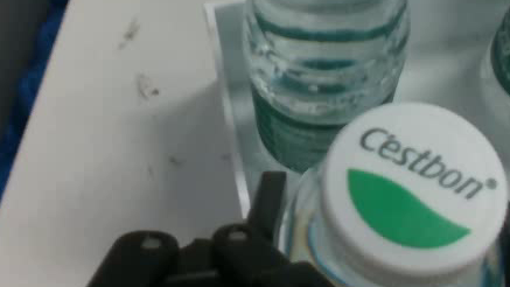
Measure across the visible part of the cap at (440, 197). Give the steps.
Physical size: about 3.5 cm
Edge pixels: (322, 197), (507, 197)
Apparent size = 507 - 322 = 185 px
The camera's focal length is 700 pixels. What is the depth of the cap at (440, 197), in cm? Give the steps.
Distance from the camera = focal length * physical size / apparent size = 700 * 3.5 / 185 = 13.2 cm
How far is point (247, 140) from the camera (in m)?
0.363
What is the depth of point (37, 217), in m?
0.359
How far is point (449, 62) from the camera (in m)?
0.374
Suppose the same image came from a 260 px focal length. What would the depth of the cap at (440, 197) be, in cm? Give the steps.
Distance from the camera = focal length * physical size / apparent size = 260 * 3.5 / 185 = 4.9 cm
